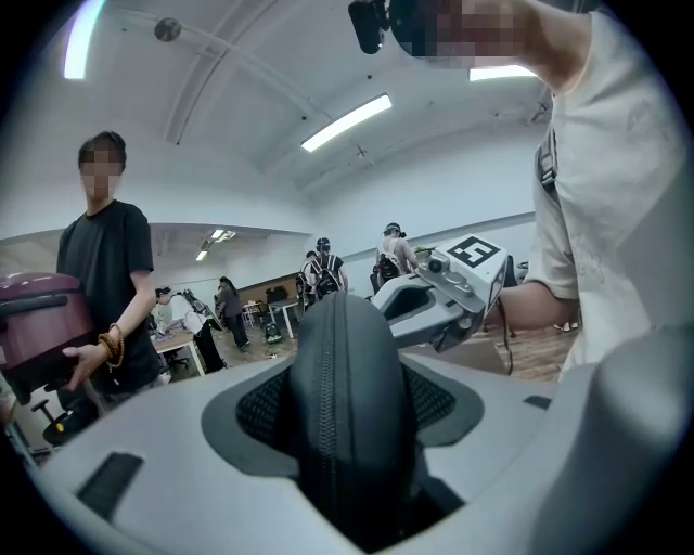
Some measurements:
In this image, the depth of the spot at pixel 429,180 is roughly 239.2 centimetres.
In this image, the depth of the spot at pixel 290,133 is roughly 202.5 centimetres.
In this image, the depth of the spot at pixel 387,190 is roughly 277.1 centimetres.
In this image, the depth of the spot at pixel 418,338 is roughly 15.3 centimetres.
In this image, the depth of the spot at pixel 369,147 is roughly 248.1 centimetres.
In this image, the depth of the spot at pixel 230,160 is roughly 200.5 centimetres.
